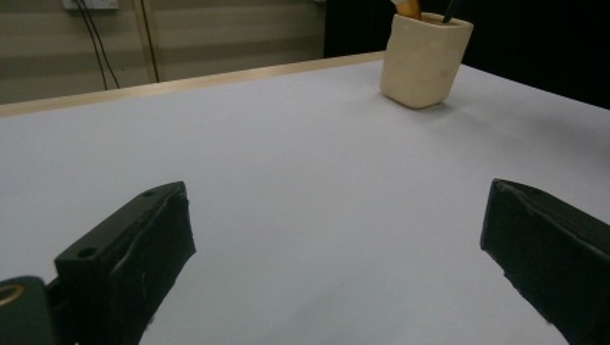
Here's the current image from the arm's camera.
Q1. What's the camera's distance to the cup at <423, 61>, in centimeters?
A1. About 38.9 cm.

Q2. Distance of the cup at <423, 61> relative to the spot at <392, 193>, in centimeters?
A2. About 20.6 cm.

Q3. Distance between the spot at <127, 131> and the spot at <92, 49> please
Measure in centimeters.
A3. About 116.0 cm.

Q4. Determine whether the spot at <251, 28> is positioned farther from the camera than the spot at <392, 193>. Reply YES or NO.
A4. YES.

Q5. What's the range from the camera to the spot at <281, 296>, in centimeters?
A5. About 18.8 cm.

